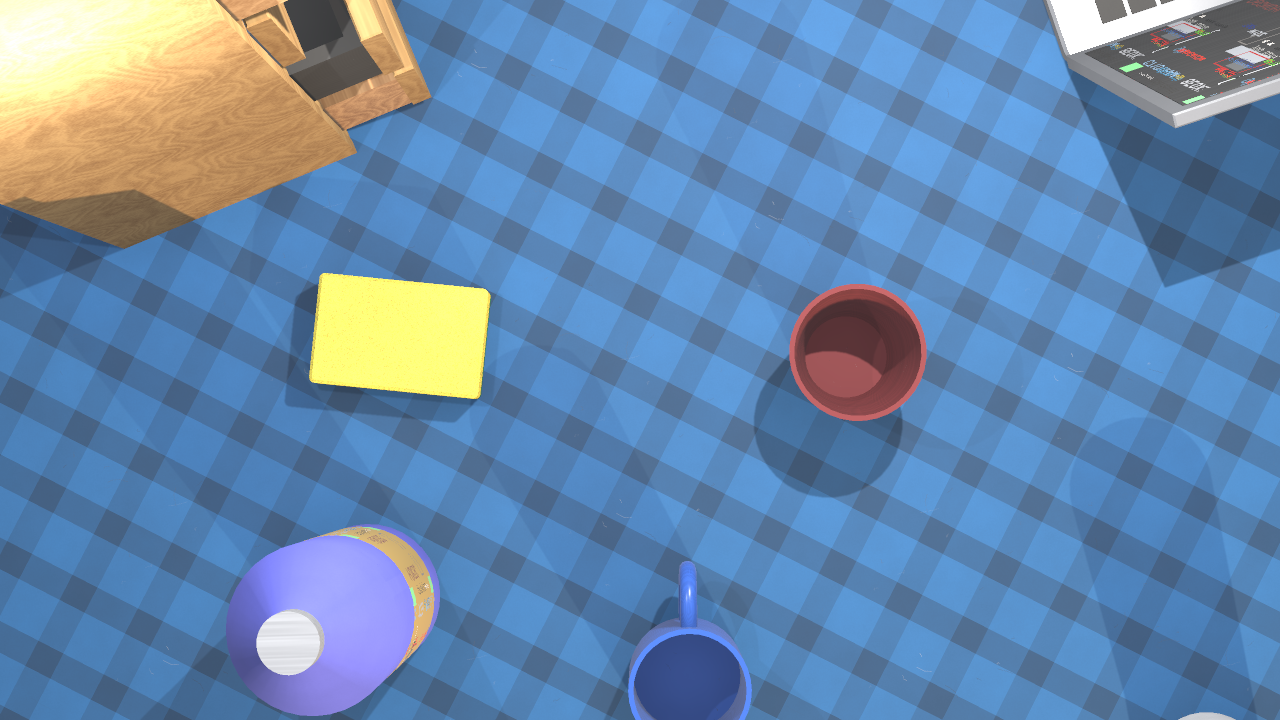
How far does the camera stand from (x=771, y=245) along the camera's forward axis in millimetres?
1372

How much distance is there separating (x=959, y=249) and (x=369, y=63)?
391 millimetres

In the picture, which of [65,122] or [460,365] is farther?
[460,365]

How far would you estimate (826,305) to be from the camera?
4.318 feet

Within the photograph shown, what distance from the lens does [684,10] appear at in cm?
137.7

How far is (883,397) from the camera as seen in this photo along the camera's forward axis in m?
1.323

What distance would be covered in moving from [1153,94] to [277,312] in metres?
0.537

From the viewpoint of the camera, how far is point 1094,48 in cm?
136.0

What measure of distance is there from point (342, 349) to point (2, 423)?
0.219 metres

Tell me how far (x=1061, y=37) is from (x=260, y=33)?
54.6 cm

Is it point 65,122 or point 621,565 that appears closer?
point 65,122

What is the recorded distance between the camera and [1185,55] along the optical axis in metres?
1.279

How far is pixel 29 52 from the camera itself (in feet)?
2.834

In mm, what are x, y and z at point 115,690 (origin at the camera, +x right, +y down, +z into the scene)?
(-320, 202, 1362)

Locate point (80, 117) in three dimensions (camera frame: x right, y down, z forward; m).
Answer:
(-0.250, -0.108, 0.999)

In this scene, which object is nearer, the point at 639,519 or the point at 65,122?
the point at 65,122

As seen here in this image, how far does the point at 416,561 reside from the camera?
1297mm
